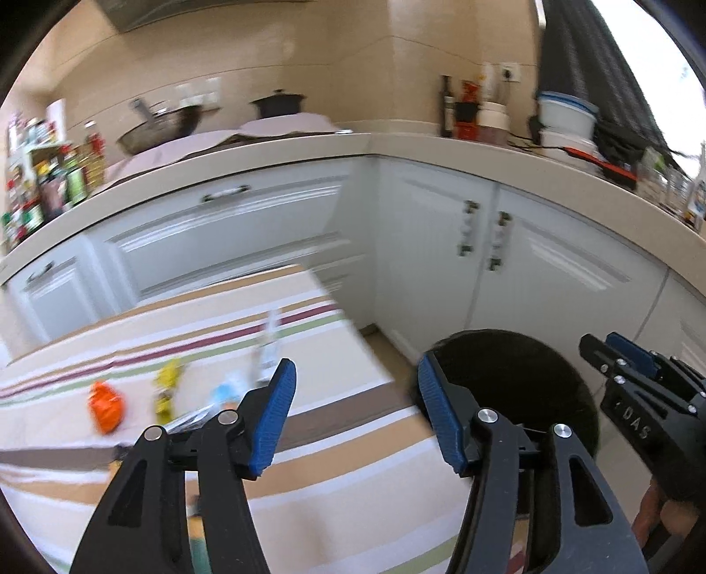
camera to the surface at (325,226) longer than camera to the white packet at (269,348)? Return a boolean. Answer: true
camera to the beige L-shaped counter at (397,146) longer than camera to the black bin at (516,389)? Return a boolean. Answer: true
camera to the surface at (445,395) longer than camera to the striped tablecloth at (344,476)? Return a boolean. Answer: false
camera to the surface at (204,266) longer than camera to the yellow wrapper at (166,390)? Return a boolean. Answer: true
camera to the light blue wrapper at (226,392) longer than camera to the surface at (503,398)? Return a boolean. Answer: false
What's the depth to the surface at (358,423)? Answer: about 7.5 inches
